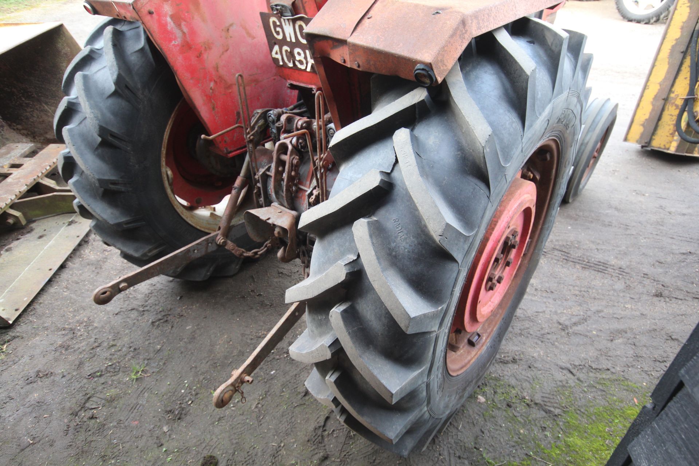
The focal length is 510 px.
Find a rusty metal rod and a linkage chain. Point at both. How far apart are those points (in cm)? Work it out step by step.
Rusty metal rod: pixel (157, 268), depth ~ 190.4 cm
Linkage chain: pixel (244, 251), depth ~ 200.2 cm
Gap across the image ~ 31.3 cm
Depth gap = 200.2 - 190.4 = 9.8 cm
Total distance = sqrt(gap across the image**2 + depth gap**2) = sqrt(31.3**2 + 9.8**2) = 32.8 cm
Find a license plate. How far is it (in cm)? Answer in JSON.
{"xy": [288, 41], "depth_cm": 162.9}
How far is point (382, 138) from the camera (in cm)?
116.8
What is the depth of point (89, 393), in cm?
195.5
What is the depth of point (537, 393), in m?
1.895
